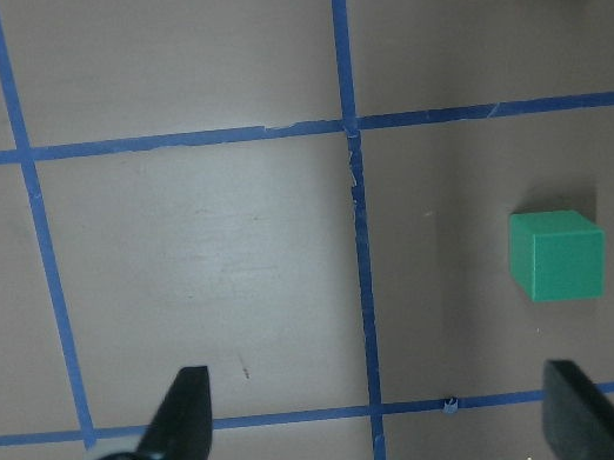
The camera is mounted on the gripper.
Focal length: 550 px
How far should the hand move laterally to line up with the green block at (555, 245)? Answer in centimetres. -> 14 centimetres to the right, approximately.
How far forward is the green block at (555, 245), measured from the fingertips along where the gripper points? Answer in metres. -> Looks like 0.21 metres.
